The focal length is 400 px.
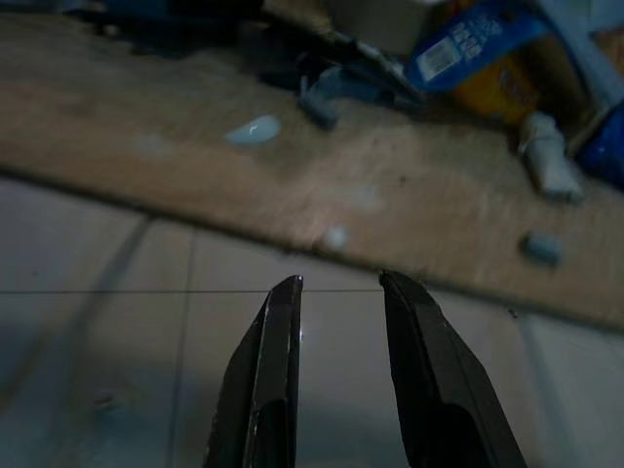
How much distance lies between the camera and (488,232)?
230mm

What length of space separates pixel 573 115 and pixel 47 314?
1004mm

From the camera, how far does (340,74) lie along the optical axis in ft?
0.906

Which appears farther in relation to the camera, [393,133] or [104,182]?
[393,133]

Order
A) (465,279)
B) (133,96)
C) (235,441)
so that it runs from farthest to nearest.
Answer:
(133,96) > (465,279) > (235,441)

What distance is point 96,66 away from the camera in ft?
0.920

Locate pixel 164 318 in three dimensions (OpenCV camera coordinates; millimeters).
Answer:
(-328, 199, 886)

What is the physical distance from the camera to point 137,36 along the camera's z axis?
1.008 feet

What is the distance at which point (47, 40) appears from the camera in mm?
290

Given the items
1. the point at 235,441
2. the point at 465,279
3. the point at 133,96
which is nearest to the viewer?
the point at 235,441

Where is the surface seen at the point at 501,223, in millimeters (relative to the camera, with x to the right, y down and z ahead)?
(114, -3, 237)

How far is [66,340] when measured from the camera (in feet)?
2.810

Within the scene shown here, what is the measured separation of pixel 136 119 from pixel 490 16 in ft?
0.790

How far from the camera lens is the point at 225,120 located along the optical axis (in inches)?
10.30

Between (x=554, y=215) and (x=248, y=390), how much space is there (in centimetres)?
24.7

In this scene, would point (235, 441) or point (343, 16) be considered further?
point (343, 16)

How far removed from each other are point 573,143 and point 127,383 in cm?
88.5

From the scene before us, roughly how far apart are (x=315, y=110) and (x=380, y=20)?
3.27 inches

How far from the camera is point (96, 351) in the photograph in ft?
2.800

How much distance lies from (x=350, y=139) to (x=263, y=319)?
199mm

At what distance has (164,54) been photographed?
0.990ft

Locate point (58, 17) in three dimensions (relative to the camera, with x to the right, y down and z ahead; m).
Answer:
(-0.198, -0.167, 0.312)

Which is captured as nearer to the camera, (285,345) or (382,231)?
(285,345)
